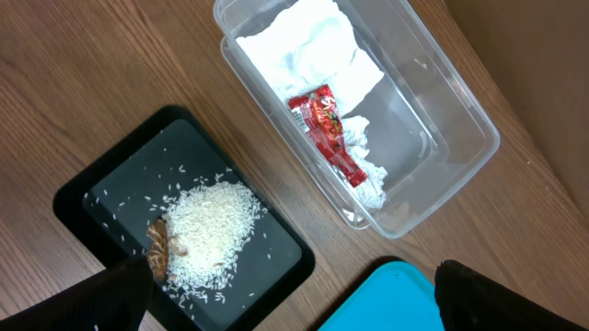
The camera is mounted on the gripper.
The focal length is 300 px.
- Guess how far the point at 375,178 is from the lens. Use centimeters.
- I'd say 39.8 centimeters.
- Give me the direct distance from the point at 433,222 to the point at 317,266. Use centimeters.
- Just about 18.6 centimeters.
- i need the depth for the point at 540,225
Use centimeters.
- It's roughly 47.4 centimeters from the lens.
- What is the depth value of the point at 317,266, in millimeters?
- 413 millimeters, roughly.
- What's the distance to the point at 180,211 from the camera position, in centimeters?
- It's 38.2 centimeters away.
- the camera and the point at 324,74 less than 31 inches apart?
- yes
